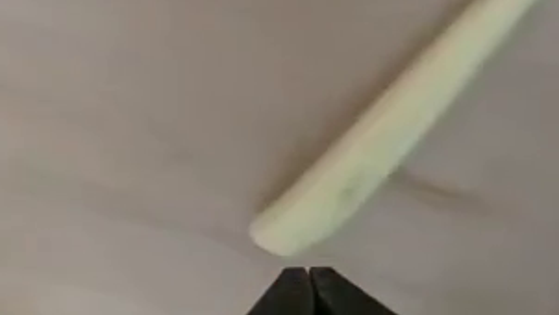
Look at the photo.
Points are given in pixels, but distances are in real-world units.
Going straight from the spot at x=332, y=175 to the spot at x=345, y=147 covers 0.011 metres.
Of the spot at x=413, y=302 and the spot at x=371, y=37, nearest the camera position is the spot at x=371, y=37.
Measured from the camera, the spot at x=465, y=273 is 0.208 metres away.
